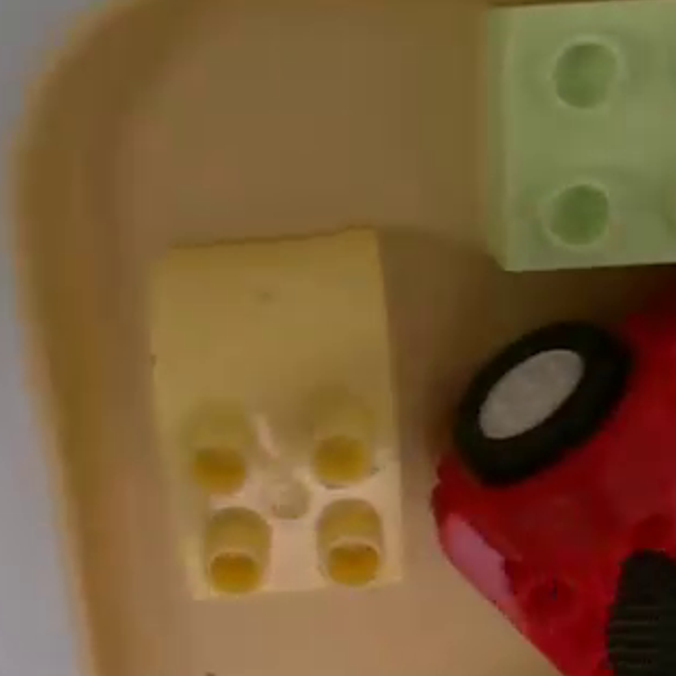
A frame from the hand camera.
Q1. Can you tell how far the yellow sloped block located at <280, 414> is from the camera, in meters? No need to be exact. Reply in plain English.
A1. The yellow sloped block located at <280, 414> appears at a camera distance of 0.11 meters.

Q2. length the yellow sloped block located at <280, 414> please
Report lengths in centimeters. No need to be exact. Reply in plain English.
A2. The longest side of the yellow sloped block located at <280, 414> is approximately 5 centimeters.

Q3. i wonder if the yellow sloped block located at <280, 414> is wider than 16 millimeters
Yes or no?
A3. yes

